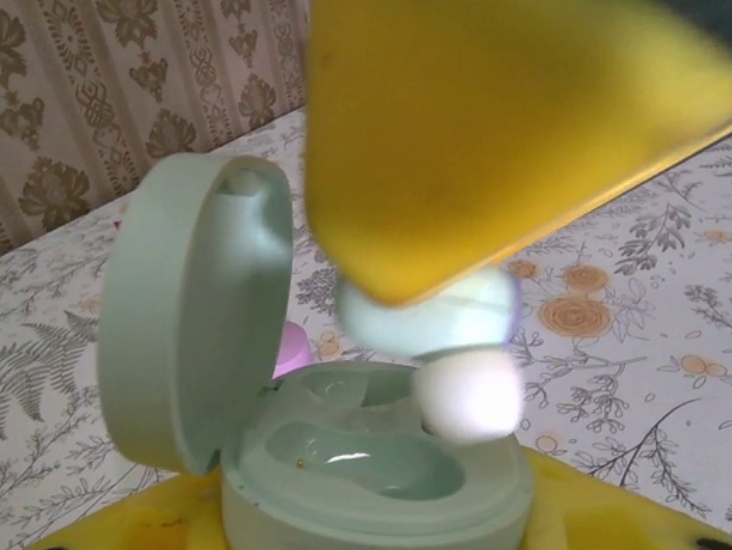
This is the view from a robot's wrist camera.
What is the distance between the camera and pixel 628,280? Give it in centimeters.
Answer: 33.5 cm or so.
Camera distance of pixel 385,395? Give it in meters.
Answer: Its depth is about 0.091 m.
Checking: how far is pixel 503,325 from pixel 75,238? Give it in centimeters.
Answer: I'd say 50.0 cm.
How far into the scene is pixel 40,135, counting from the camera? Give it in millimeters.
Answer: About 491 mm.
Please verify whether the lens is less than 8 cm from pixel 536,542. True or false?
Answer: True.
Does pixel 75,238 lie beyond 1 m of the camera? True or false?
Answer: False.
